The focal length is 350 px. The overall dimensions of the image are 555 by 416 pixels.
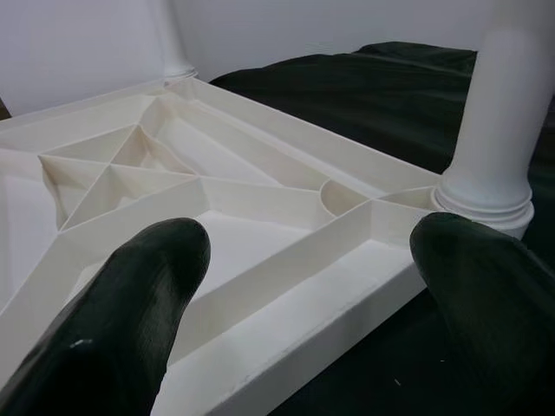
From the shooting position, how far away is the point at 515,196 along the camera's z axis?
192 mm

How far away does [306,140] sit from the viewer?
1.104ft

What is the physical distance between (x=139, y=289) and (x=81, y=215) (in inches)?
8.29

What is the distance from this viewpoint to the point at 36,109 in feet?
1.53

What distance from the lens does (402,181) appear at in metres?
0.25

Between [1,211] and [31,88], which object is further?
[31,88]

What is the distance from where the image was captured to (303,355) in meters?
0.15

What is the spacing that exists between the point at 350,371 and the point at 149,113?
39.8cm

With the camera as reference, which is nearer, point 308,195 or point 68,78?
point 308,195

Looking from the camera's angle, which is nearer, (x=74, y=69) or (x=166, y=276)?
(x=166, y=276)

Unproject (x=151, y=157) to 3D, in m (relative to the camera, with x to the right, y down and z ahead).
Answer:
(-0.137, -0.054, 0.372)

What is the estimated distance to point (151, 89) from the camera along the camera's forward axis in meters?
0.52

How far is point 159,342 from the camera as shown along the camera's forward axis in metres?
0.07

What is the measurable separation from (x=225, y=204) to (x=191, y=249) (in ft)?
0.60

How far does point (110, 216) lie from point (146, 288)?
0.19 metres

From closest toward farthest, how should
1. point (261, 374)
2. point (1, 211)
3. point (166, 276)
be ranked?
point (166, 276), point (261, 374), point (1, 211)

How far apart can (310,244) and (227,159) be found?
202mm

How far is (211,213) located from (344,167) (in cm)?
11.7

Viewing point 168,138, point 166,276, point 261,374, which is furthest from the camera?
point 168,138

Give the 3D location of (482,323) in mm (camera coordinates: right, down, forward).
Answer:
(42, 24, 74)

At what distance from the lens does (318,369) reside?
6.71 inches

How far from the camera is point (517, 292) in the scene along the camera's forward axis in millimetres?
66

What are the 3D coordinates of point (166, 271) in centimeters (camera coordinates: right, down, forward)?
(-2.4, 1.4, 7.5)
